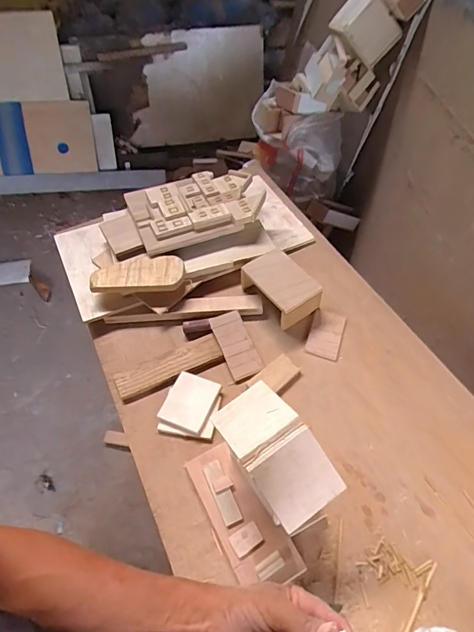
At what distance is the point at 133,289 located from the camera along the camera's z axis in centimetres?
74.1

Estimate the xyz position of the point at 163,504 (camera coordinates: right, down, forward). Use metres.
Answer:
(-0.106, 0.270, 0.583)

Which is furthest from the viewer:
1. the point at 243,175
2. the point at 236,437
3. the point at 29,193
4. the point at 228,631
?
the point at 29,193

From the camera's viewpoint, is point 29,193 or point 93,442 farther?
point 29,193

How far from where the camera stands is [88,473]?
1351mm

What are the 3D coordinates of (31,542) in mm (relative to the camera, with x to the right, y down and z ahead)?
(-185, 204, 367)

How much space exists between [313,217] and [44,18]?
1352 millimetres

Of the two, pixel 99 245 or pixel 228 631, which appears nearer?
pixel 228 631

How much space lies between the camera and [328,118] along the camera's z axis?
4.627 feet

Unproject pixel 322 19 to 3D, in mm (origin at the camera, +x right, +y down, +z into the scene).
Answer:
(388, -1348, 1849)

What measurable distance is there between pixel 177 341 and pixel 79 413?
92.6 cm

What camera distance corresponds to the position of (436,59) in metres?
1.08

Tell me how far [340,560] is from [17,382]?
1386 mm

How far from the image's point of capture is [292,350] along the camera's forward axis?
2.362ft

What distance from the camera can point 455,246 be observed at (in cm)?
102.4

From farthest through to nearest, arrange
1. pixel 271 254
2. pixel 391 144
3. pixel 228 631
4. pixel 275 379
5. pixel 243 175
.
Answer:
pixel 391 144 → pixel 243 175 → pixel 271 254 → pixel 275 379 → pixel 228 631

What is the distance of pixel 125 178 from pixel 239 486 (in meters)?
1.99

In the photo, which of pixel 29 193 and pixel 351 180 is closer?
pixel 351 180

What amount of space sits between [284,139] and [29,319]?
1.23 meters

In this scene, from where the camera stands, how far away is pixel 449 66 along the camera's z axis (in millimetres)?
1027

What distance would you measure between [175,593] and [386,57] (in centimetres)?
148.6

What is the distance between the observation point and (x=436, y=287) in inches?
44.37

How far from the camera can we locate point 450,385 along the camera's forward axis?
675mm
